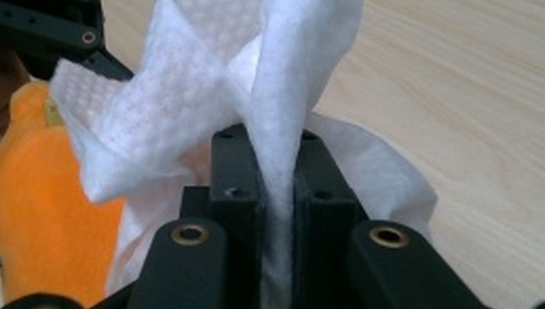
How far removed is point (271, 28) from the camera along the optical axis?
9.0 centimetres

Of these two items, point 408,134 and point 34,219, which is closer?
point 34,219

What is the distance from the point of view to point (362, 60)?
11.23 inches

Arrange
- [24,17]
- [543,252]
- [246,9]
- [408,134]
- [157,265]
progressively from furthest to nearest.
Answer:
[408,134] > [543,252] > [24,17] > [246,9] > [157,265]

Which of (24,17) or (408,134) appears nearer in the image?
(24,17)

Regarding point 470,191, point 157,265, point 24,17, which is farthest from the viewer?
point 470,191

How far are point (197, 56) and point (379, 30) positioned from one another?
0.743ft

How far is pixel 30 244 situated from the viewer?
0.107m

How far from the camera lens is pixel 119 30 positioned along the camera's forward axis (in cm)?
35.5

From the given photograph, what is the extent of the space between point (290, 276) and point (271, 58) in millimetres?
41

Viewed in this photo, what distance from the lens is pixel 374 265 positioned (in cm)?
6.5

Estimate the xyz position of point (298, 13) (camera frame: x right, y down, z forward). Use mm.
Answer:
(5, -28, 90)

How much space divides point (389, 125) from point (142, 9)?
0.233m

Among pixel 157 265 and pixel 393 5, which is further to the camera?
pixel 393 5

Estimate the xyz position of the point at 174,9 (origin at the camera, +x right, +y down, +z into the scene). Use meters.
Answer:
(-0.022, -0.033, 0.101)

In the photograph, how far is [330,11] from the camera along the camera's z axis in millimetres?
93

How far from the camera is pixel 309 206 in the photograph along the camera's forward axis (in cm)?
7.6

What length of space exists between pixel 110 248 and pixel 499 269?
0.510 feet

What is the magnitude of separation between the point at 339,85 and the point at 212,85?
0.185m

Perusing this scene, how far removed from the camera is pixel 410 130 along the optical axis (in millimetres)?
246

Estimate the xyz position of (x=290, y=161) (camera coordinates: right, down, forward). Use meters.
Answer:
(0.003, 0.001, 0.091)

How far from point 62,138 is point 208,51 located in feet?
0.169

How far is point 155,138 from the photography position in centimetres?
10.0
